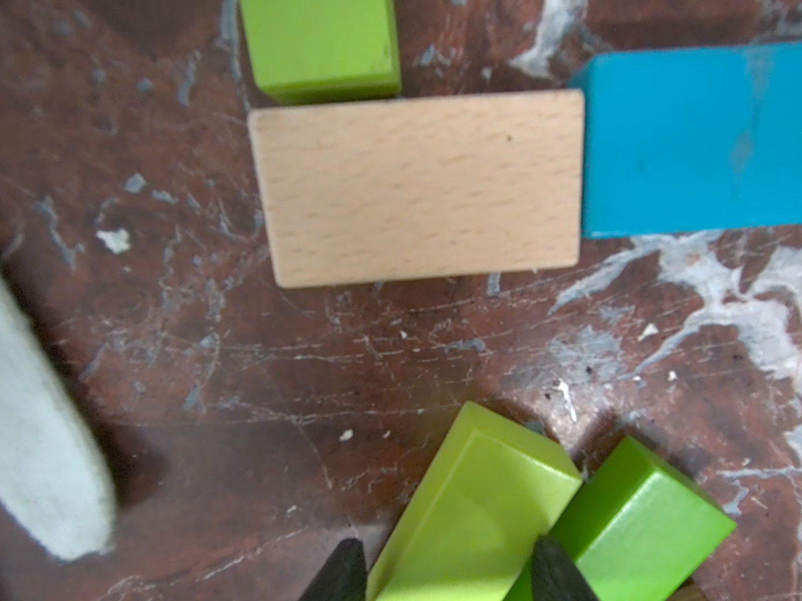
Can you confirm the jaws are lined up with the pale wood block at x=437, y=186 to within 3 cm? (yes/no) No
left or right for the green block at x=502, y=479 right
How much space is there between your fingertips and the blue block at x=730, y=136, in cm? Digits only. 10.4
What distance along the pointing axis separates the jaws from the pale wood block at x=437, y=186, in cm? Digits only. 1.3
